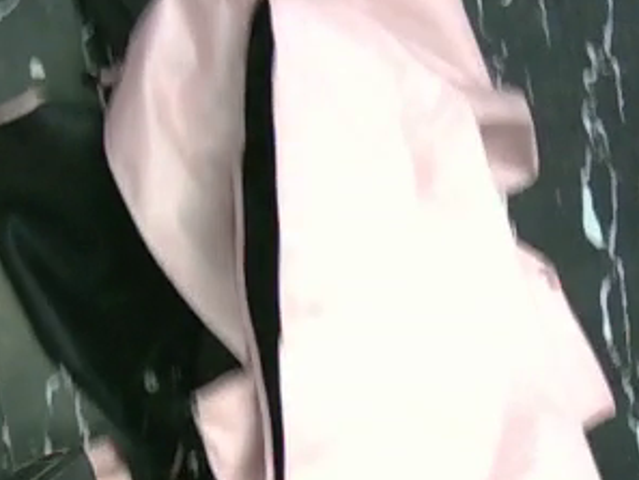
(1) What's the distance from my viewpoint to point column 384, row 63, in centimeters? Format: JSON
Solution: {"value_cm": 25.7}
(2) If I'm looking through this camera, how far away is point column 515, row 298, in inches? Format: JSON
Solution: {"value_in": 10.3}
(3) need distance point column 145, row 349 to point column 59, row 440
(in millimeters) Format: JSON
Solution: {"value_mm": 40}
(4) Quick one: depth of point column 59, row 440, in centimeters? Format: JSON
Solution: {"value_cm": 30.3}
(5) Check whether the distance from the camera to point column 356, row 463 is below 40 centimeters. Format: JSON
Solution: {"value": true}
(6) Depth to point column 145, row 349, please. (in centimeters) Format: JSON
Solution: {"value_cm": 31.4}
